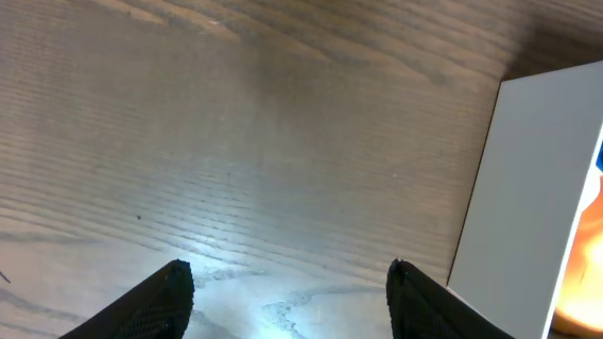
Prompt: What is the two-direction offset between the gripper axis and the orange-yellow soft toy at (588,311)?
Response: 252 mm to the right; 167 mm down

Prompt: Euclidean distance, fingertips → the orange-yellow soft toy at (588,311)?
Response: 329 mm

